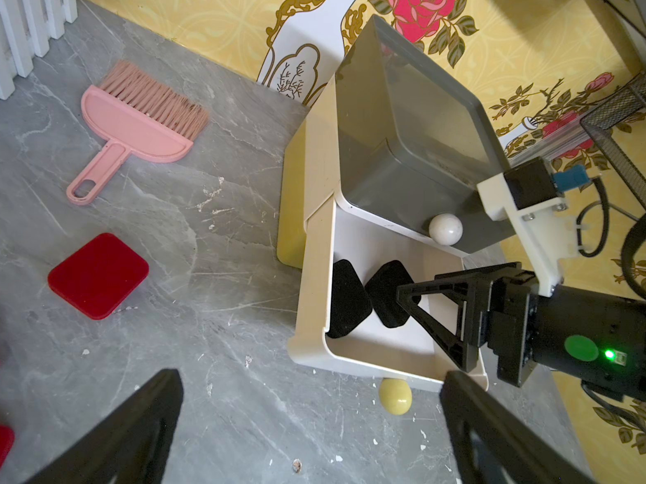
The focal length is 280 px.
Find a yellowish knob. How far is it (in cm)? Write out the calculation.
Position in the image: (393, 390)
Edges: (379, 396), (411, 396)
Size in the image = 411 - 379 = 32 px
Real size: about 2.8 cm
Depth = focal length * real size / size in the image = 280 * 2.8 / 32 = 24.5 cm
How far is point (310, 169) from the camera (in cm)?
33.8
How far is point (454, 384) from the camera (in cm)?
8.5
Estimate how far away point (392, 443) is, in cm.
33.5
